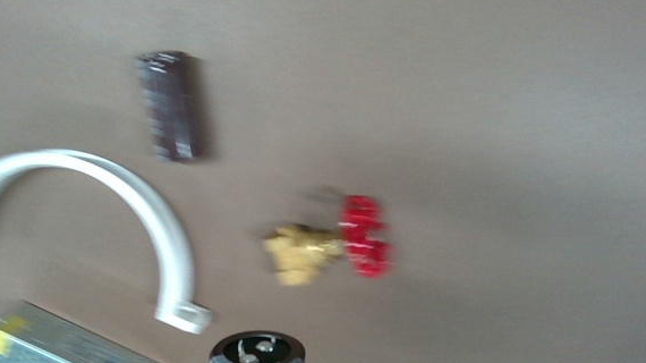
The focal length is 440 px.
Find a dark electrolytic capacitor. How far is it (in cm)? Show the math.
Position in the image: (163, 69)
Edge pixels: (162, 51), (175, 160)
Size in pixels = sqrt((175 - 162)^2 + (160 - 51)^2) = 110 px
Physical size: about 6.2 cm
Depth = focal length * physical size / size in pixels = 440 * 6.2 / 110 = 24.8 cm
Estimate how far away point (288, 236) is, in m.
0.282
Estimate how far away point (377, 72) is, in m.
0.262
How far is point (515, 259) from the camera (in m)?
0.293
